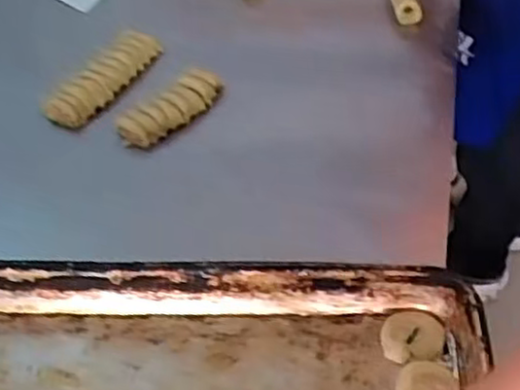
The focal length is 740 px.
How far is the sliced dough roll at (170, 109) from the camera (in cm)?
76.1
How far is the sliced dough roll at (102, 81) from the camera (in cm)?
79.1
